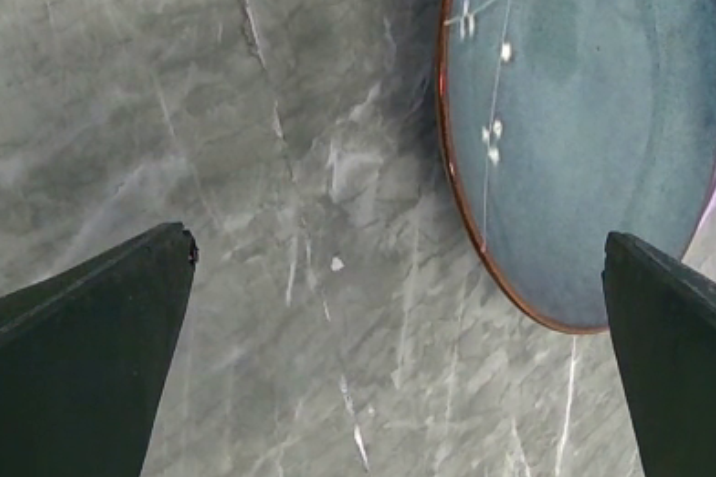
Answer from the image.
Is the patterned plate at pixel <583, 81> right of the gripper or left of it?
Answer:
right
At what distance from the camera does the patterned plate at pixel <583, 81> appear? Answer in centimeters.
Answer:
31.0 centimeters
